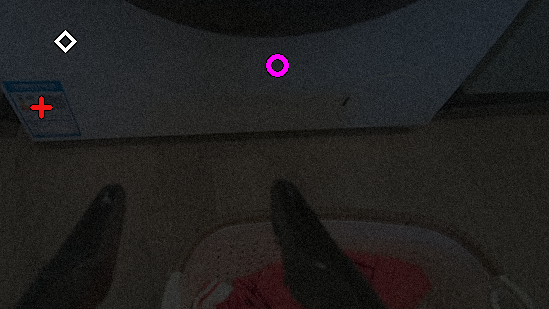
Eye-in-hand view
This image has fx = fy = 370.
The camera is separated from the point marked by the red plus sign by 0.418 m.
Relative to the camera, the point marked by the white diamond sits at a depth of 0.347 m.
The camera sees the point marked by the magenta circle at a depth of 0.437 m.
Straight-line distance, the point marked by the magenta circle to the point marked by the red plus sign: 0.294 m.
